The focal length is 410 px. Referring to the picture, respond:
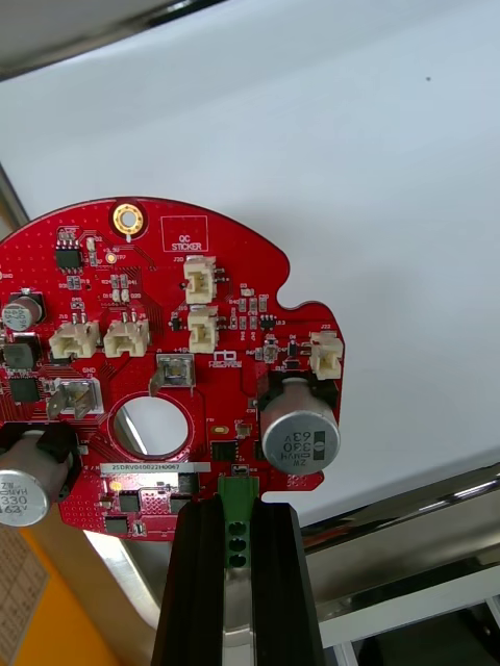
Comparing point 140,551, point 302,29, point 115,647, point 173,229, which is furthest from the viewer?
point 115,647

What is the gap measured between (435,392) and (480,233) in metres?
0.068

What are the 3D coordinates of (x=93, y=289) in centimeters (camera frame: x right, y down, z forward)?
(-3.3, -0.8, 9.3)

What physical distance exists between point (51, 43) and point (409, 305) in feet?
0.507

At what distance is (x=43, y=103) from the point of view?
0.431 ft

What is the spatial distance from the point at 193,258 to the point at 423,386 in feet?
0.424

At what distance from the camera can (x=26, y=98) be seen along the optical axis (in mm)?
130

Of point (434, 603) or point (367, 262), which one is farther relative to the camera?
point (434, 603)

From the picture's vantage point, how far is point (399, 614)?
224mm

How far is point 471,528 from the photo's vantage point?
0.178m

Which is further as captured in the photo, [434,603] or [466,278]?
[434,603]

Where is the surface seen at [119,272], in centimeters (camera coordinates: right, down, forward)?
(-2.7, -1.1, 9.2)

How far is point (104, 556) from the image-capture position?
185mm

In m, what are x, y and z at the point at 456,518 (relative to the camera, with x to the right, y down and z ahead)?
(0.097, 0.088, 0.181)

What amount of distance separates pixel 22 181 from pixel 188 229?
84 millimetres

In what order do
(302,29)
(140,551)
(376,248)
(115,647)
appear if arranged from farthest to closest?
(115,647) > (140,551) > (376,248) > (302,29)

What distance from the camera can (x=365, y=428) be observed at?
0.590 ft

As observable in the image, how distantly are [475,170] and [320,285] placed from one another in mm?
70

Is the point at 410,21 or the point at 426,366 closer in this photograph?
the point at 410,21

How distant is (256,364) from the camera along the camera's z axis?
10.1 centimetres

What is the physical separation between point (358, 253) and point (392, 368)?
52 millimetres

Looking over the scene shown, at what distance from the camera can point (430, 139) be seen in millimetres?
144

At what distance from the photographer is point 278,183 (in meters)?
0.145
